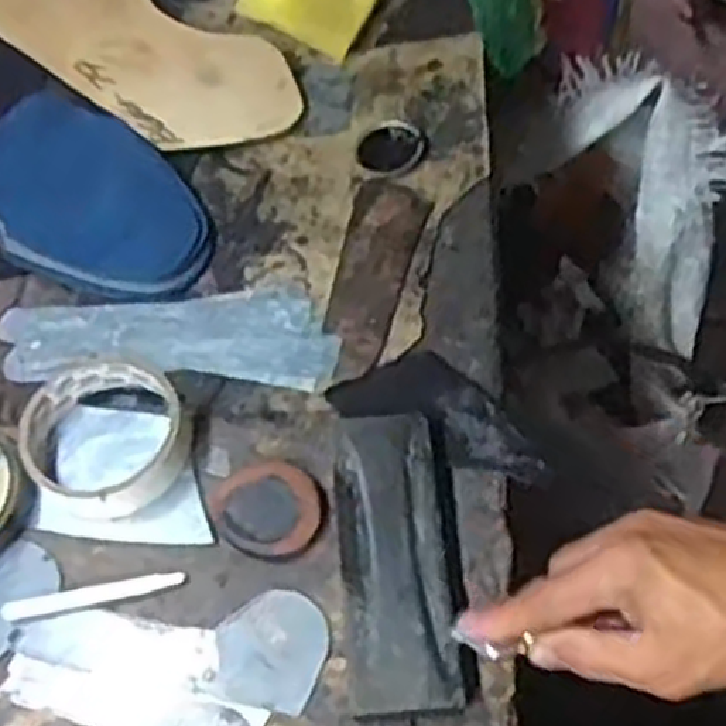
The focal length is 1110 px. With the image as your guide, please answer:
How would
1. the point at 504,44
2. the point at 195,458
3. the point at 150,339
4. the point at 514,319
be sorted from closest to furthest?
the point at 195,458 < the point at 150,339 < the point at 504,44 < the point at 514,319

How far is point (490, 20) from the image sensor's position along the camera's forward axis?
0.73 metres

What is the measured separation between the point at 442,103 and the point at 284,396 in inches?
8.90

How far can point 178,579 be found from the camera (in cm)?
55.2

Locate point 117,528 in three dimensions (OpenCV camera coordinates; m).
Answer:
(-0.125, 0.085, 0.570)

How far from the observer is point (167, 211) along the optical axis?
2.231 feet

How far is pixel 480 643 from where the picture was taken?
1.634ft

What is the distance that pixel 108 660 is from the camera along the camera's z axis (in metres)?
0.54

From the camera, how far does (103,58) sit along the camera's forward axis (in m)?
0.72

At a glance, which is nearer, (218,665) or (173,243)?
(218,665)

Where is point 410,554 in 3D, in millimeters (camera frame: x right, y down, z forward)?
(23, 91, 527)

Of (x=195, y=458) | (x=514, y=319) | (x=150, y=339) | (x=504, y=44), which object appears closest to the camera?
(x=195, y=458)

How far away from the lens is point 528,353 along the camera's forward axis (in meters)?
0.95

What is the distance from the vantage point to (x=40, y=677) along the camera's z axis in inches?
21.13

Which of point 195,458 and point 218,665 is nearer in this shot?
point 218,665

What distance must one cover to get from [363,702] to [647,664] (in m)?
0.13

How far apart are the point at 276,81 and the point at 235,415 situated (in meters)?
0.25

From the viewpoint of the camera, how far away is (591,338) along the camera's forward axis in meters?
0.92

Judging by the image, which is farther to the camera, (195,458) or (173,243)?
(173,243)

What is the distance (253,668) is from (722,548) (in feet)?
0.73

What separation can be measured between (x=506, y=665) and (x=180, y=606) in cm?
16.2

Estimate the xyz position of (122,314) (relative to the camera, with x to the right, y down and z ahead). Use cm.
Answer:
(-14.2, -2.8, 66.3)

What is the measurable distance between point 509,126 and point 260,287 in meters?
0.27
